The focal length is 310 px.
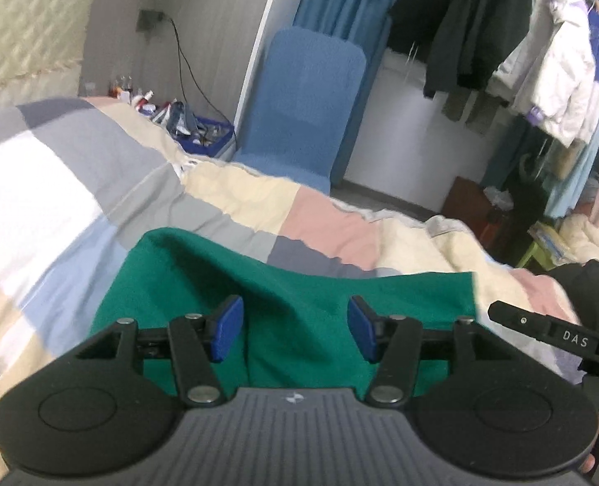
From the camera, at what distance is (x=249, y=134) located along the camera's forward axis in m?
1.24

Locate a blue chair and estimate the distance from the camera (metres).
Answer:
(308, 107), 1.174 metres

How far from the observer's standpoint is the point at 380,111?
2.02 meters

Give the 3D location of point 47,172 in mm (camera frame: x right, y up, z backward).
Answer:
(-340, 91, -308)

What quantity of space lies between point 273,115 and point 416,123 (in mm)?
1307

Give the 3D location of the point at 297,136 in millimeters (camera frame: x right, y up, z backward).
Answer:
(-9, 440, -1232)

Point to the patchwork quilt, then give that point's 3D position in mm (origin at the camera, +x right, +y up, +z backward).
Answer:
(89, 169), at (-301, 103, -362)

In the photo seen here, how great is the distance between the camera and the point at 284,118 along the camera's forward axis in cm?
120.3

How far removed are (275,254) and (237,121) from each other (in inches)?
37.56

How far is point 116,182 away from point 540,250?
2.03 metres

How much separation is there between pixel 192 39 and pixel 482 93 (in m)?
1.59

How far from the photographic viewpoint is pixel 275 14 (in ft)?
3.52

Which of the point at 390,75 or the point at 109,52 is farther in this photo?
the point at 390,75

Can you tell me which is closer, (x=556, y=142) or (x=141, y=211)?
(x=141, y=211)

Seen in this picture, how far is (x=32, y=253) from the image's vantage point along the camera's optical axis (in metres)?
0.26

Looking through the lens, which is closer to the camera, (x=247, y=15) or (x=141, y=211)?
(x=141, y=211)

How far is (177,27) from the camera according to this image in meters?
1.00

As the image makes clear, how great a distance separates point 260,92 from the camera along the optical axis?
115.7cm

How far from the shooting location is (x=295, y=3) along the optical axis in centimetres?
139.6
